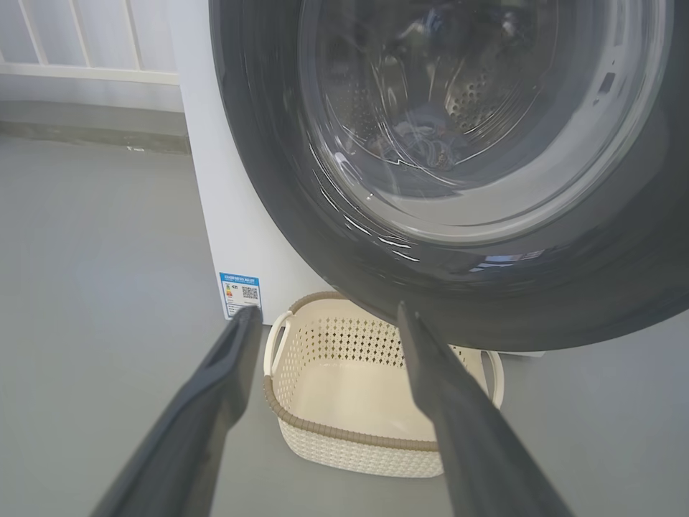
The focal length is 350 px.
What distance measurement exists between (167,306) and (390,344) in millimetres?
397

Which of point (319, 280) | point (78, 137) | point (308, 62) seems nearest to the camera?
point (308, 62)

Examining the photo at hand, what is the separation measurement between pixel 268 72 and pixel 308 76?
43 mm

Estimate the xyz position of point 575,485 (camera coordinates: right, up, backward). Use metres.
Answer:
(0.291, -0.286, -0.441)

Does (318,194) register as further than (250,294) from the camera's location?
No

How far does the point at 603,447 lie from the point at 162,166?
3.817 feet

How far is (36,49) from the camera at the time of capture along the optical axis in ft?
3.16

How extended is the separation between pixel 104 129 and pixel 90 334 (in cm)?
75.0

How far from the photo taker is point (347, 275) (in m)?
0.40

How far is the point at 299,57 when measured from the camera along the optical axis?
34.5 centimetres

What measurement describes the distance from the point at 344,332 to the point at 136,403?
1.005 ft

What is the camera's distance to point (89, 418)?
46.2cm

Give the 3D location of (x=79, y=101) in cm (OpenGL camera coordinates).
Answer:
(-88.4, 52.3, -112.3)

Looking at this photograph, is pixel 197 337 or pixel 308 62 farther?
pixel 197 337

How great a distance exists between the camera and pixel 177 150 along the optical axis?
3.482ft

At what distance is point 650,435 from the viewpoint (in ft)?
1.65

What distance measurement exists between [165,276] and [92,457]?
33.8cm

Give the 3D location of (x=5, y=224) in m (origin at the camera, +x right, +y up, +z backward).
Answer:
(-0.760, 0.076, -0.752)

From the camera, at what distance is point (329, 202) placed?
39.7 cm

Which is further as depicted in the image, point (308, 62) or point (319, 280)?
point (319, 280)

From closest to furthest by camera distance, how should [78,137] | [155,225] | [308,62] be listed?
[308,62]
[155,225]
[78,137]

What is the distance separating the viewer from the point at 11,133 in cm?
106.3

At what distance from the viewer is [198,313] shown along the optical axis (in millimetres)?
619
